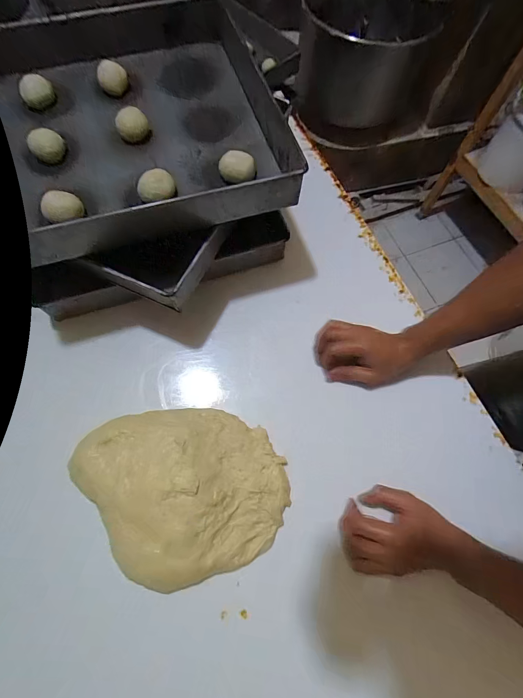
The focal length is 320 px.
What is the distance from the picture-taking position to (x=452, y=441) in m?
0.534

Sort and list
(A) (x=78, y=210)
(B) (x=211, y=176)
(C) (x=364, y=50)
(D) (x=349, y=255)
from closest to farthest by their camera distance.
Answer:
(A) (x=78, y=210)
(B) (x=211, y=176)
(D) (x=349, y=255)
(C) (x=364, y=50)

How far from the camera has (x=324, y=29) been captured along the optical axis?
0.956 m

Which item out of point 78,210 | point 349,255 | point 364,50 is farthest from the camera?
point 364,50

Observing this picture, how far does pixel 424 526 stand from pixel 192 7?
33.94 inches

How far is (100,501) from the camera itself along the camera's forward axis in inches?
15.80

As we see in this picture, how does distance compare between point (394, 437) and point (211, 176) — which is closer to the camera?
point (211, 176)

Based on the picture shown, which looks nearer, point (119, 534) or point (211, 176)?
point (119, 534)

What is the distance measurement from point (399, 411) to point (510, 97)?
1.377 meters

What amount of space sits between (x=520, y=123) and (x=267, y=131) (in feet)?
3.654

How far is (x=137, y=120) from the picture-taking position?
1.530ft

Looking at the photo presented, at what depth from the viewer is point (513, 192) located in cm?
121.1

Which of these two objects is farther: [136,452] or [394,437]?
[394,437]

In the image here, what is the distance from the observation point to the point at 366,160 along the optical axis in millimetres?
1434

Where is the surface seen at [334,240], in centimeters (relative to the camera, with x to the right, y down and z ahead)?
(15.5, -23.0, 67.5)

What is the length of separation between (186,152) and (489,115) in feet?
4.574

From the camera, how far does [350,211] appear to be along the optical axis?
628mm

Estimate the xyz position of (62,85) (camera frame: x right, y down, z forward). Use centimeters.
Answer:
(-30.9, -40.9, 49.6)

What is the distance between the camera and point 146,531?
0.378 metres

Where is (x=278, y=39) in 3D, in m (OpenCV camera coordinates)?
(0.051, -0.913, 0.942)

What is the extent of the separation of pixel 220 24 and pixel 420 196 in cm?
139.3

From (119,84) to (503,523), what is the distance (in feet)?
2.912

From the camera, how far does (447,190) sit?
64.78 inches
